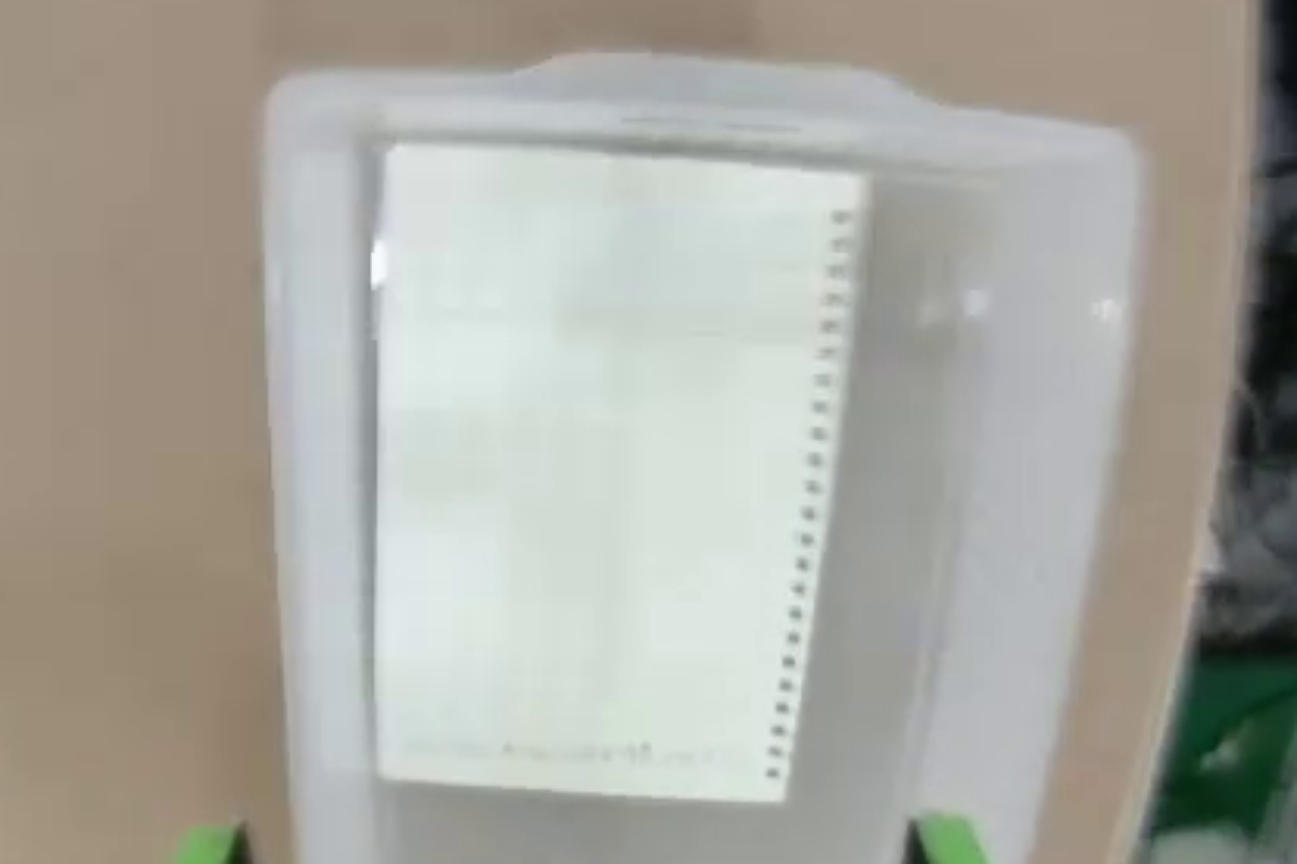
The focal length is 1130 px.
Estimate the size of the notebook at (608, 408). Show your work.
True size ≈ 20.8 cm
Endpoints: (581, 794), (626, 153)
Apparent size = √((626 - 581)² + (794 - 153)²) = 643 px
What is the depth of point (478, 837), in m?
0.383
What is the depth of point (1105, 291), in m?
0.263
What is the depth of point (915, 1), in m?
0.304
